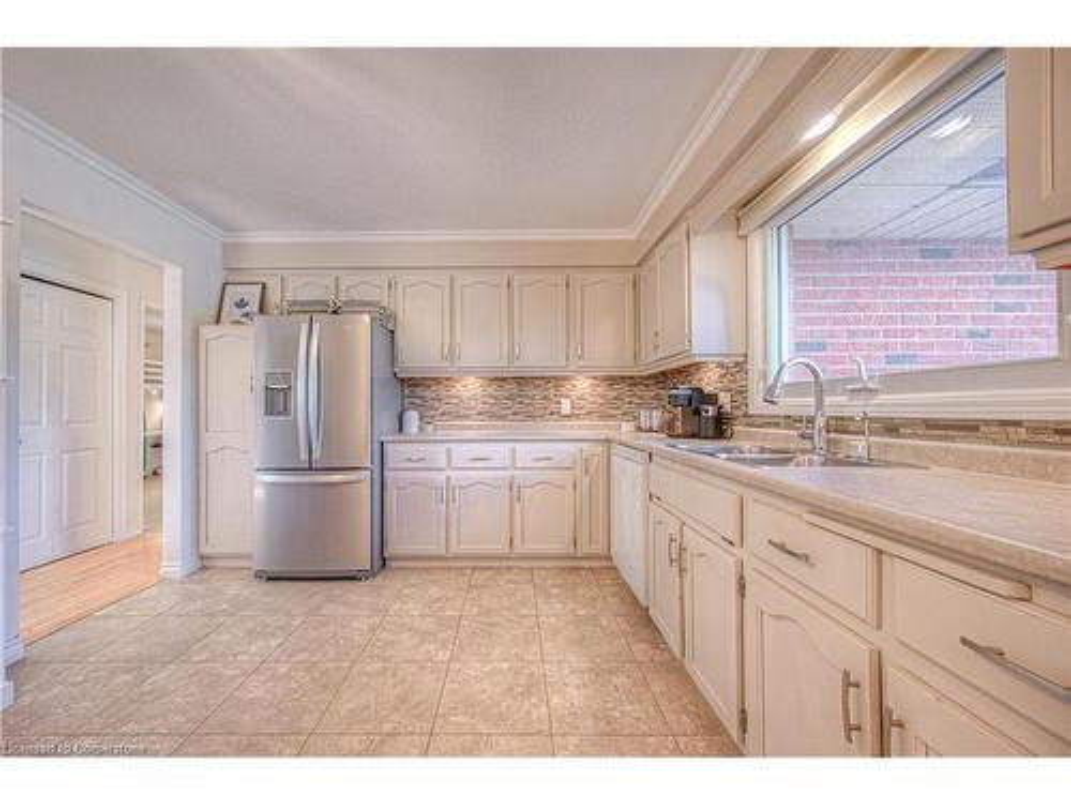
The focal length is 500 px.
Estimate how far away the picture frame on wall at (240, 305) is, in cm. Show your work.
Endpoints: (219, 302), (264, 302)
Actual size ≈ 32.9 cm
Size in the image = 264 − 219 = 45 px
Depth = focal length × actual size ÷ size in the image = 500 × 32.9 ÷ 45 = 365.6 cm
